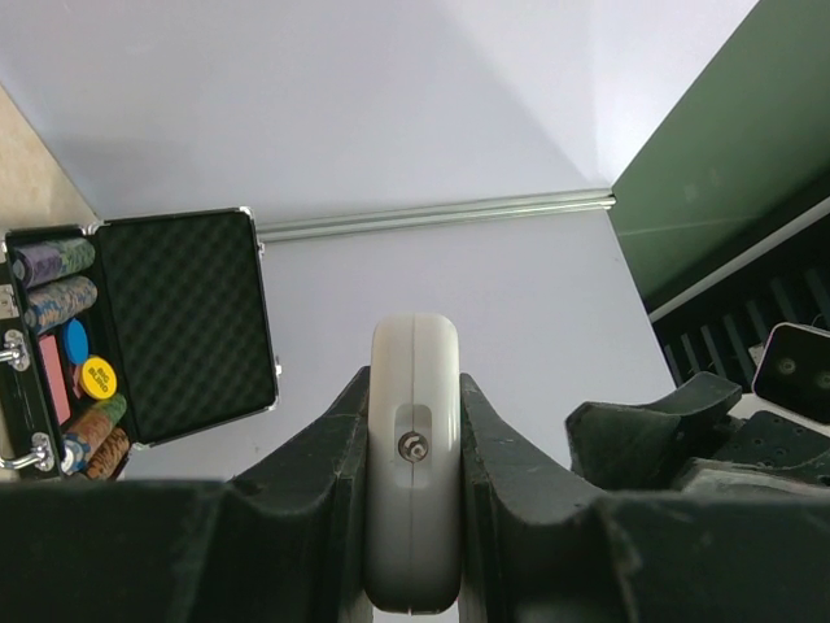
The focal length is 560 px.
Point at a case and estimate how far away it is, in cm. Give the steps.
Position in the image: (173, 321)
Endpoints: (109, 223), (130, 440)
Size in pixels = sqrt((130 - 109)^2 + (440 - 223)^2) = 218 px
Physical size ≈ 27.8 cm
Depth = focal length * physical size / size in pixels = 560 * 27.8 / 218 = 71.4 cm
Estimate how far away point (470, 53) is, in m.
0.736
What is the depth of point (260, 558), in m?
0.047
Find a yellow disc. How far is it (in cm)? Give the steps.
Position in the image: (96, 373)
Endpoints: (98, 357), (98, 399)
Size in pixels = 399 - 357 = 42 px
Physical size ≈ 5.0 cm
Depth = focal length * physical size / size in pixels = 560 * 5.0 / 42 = 66.7 cm
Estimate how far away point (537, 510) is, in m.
0.064
